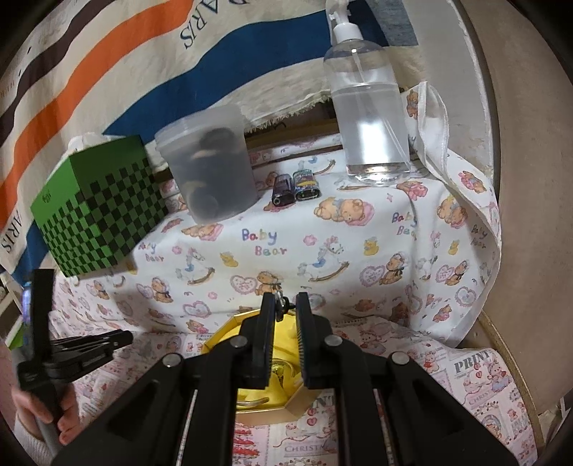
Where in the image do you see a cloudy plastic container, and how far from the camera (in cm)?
(211, 161), 17.9 cm

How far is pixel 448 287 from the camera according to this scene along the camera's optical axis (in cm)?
21.2

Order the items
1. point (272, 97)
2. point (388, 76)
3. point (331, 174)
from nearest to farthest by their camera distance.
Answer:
point (388, 76)
point (272, 97)
point (331, 174)

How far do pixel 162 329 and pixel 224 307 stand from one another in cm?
13.8

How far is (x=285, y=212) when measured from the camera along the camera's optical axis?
0.604 ft

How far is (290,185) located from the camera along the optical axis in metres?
0.22

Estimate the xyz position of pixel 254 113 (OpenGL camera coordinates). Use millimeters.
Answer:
(-34, 139, -208)

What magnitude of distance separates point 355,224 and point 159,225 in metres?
0.23

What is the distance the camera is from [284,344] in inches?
8.00

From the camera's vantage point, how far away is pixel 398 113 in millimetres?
161

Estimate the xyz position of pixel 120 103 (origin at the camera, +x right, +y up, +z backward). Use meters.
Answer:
(-0.226, 0.189, -0.191)

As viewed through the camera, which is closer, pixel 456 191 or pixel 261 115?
pixel 456 191

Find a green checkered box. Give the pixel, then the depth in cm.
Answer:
(100, 212), 16.7 cm

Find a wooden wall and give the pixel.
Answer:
(523, 179)

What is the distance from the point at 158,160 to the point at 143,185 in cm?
4.1

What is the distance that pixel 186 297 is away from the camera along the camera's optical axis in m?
0.23

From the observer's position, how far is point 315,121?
29.2cm

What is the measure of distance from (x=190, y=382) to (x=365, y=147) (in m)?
0.23

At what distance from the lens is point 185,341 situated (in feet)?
0.83

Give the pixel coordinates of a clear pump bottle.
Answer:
[369,108]
